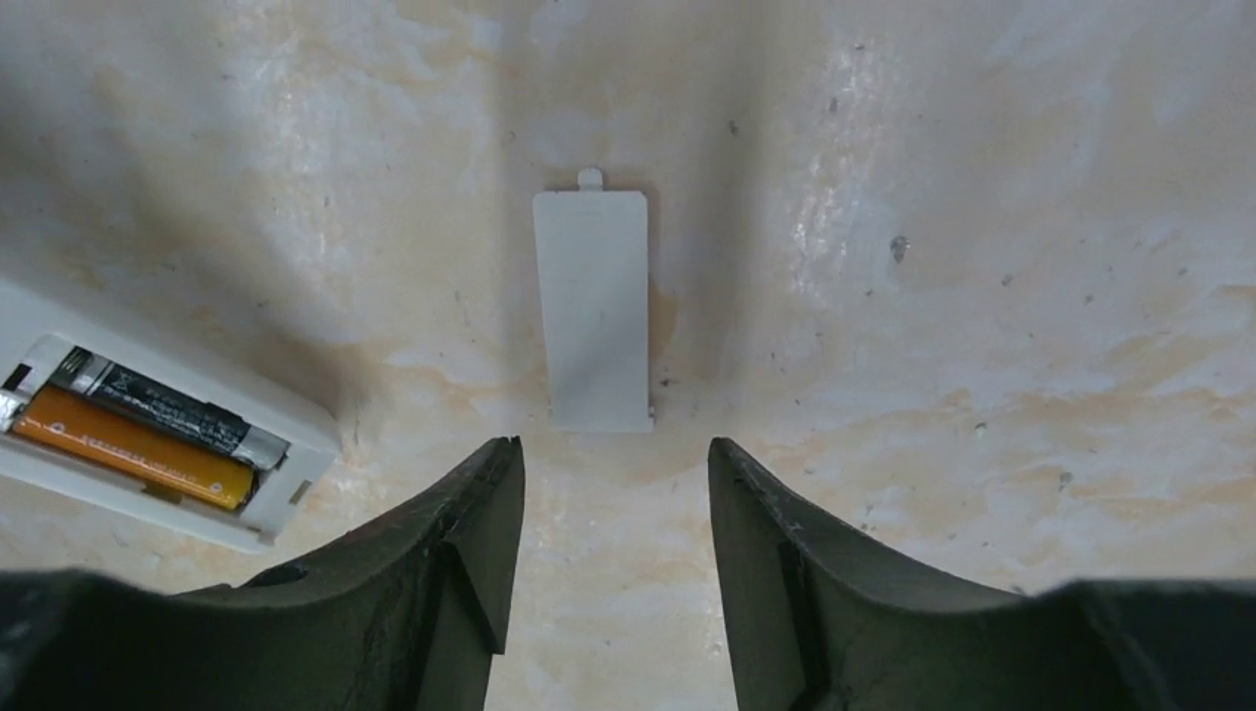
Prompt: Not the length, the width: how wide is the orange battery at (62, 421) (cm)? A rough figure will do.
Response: 1 centimeter

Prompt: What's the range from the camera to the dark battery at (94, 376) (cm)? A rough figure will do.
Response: 14 centimeters

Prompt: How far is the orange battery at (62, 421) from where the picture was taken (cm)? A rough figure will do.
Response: 14 centimeters

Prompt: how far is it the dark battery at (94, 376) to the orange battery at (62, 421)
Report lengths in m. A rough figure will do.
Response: 0.01 meters

